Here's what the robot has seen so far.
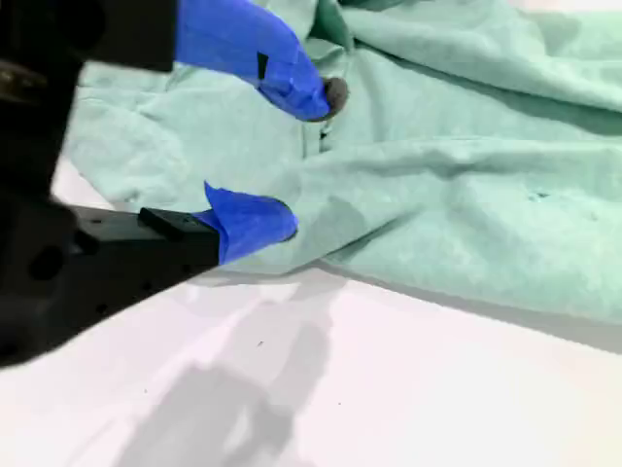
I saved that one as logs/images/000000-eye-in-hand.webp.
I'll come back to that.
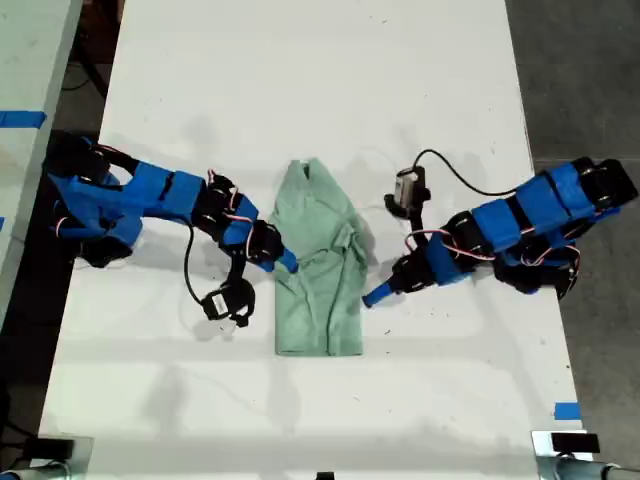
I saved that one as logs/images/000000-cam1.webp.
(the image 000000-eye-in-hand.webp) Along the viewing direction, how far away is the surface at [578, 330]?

5.7 in

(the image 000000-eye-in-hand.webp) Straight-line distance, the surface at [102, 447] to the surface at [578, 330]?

7.8 in

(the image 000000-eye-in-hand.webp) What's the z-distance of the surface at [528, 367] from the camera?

5.8 in

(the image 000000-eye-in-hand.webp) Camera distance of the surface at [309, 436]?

6.3 in

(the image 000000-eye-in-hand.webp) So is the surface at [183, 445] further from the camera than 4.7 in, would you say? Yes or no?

yes

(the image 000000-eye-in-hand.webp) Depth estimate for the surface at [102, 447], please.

7.3 in

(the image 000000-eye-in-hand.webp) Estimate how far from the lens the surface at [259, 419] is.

6.6 in

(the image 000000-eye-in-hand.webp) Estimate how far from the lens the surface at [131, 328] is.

8.1 in

